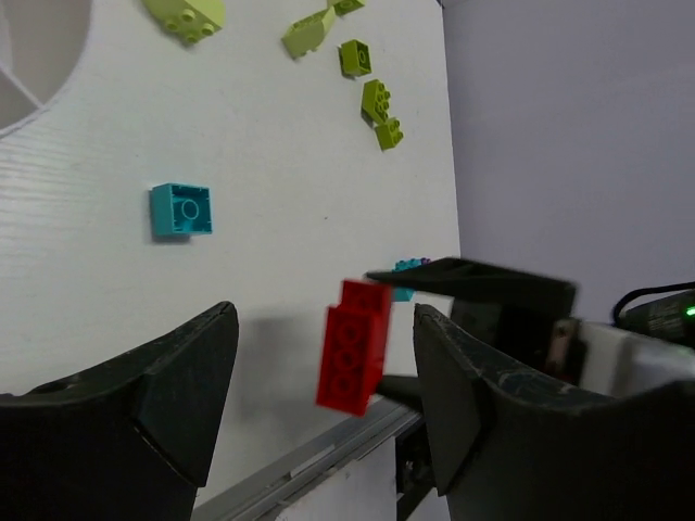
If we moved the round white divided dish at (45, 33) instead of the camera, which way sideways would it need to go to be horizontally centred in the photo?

right

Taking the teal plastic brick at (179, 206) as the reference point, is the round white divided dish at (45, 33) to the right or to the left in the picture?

left

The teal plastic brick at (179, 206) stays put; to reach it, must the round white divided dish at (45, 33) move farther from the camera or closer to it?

farther

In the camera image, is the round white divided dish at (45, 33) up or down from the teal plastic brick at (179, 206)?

up

